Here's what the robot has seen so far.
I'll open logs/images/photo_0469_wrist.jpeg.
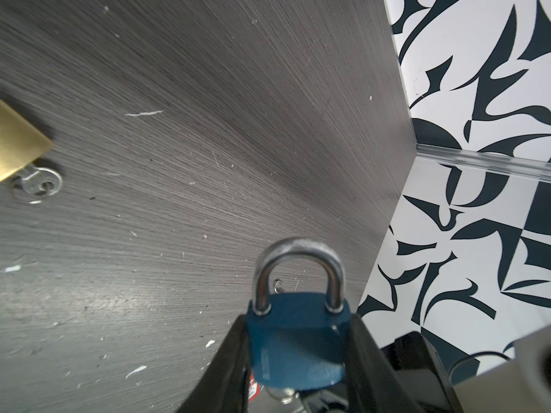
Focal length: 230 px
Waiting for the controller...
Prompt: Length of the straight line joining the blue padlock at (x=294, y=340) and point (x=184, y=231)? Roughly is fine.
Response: 168 millimetres

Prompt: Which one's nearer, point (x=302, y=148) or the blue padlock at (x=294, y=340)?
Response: the blue padlock at (x=294, y=340)

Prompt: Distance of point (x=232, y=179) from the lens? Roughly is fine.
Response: 240 millimetres

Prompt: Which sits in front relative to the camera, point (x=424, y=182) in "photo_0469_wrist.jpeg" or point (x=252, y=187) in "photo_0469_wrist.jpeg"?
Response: point (x=252, y=187) in "photo_0469_wrist.jpeg"

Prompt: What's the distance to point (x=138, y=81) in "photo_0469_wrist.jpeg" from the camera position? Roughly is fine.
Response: 165 millimetres

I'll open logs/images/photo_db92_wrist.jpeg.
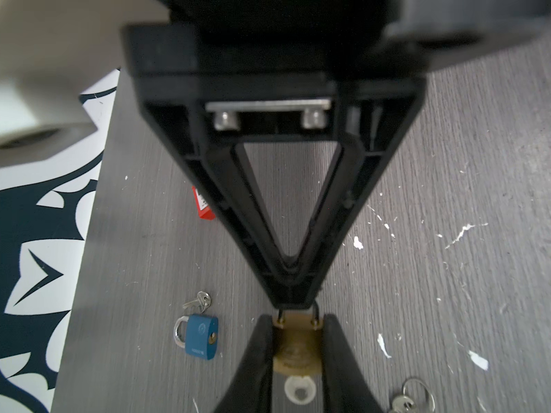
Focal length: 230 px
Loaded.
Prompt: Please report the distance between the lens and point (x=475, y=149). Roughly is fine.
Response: 165 millimetres

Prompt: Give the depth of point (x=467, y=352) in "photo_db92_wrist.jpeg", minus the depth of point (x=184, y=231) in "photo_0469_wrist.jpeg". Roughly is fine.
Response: -71 millimetres

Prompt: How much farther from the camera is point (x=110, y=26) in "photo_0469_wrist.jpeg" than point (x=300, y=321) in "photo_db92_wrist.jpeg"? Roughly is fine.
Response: 55 millimetres

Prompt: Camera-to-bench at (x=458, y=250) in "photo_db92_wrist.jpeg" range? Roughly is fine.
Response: 162 millimetres

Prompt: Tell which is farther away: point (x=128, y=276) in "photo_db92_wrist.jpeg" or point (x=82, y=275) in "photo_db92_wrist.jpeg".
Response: point (x=82, y=275) in "photo_db92_wrist.jpeg"

